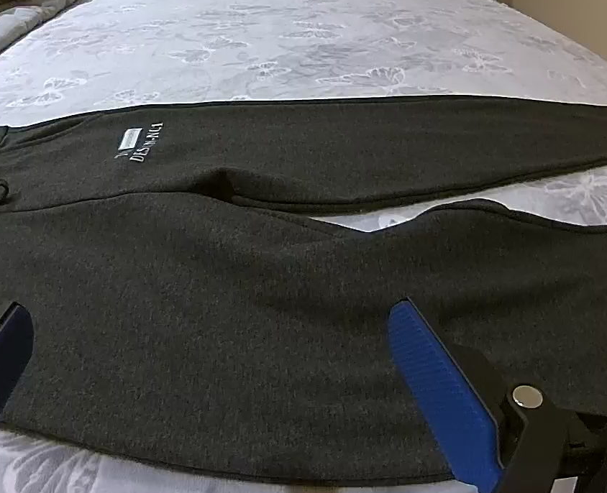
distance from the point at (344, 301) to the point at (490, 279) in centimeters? 9.0cm
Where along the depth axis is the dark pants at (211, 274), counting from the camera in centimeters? 24.7cm
